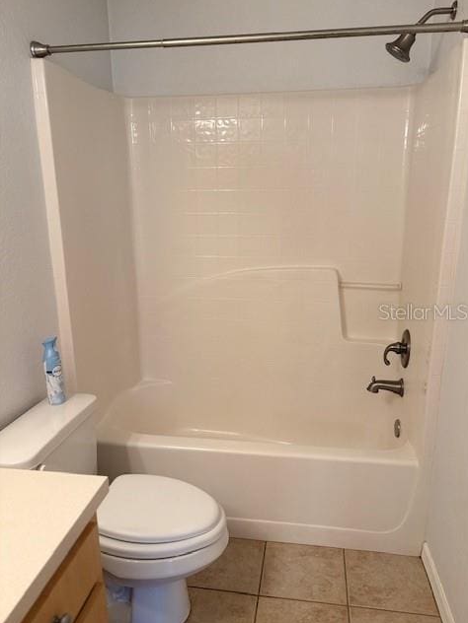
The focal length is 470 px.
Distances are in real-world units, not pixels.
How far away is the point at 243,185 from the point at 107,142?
640 mm

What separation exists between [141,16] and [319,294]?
152cm

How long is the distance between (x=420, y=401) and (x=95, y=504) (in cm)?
121

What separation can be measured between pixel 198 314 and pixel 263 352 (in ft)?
1.23

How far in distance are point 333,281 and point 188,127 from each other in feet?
3.28

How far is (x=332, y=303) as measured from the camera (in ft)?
7.31

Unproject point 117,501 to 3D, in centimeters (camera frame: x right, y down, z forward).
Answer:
(-35, 57, 140)

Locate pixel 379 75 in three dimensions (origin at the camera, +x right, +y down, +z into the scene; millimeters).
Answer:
(639, -1038, 2051)

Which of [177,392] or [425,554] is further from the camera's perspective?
[177,392]

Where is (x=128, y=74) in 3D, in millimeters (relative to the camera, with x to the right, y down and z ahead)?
(-500, -1130, 2226)

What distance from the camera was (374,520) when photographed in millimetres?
1745

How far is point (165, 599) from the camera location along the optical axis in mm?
1430

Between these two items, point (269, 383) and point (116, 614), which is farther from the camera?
point (269, 383)

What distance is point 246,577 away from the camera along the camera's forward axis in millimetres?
1675

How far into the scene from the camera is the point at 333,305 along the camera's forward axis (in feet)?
7.31

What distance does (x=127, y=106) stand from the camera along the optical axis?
223cm

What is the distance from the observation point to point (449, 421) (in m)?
1.49

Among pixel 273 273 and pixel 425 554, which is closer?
pixel 425 554

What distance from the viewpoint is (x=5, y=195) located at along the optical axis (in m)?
1.39

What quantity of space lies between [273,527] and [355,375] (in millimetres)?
819

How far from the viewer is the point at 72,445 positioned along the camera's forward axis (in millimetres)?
1403
